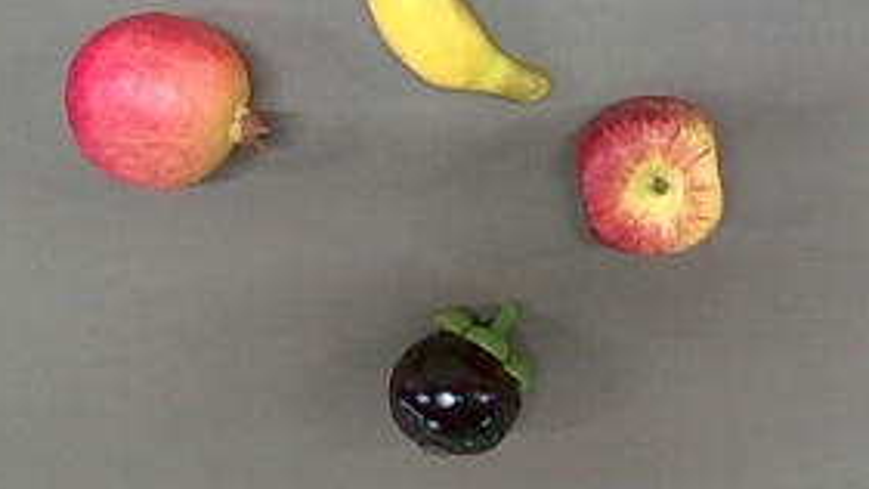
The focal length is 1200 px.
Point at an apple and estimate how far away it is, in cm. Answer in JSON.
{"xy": [647, 150], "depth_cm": 50.8}
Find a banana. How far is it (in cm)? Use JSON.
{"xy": [428, 26], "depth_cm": 52.6}
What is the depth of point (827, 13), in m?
0.554
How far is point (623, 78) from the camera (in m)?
0.561
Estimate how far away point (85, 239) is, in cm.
58.0
